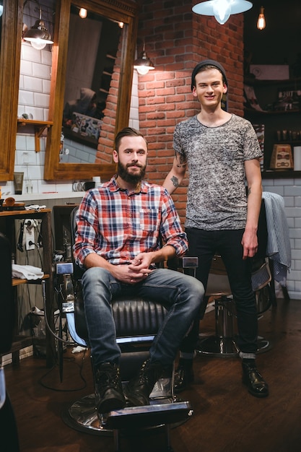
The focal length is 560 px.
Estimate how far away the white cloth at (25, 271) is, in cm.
339.8
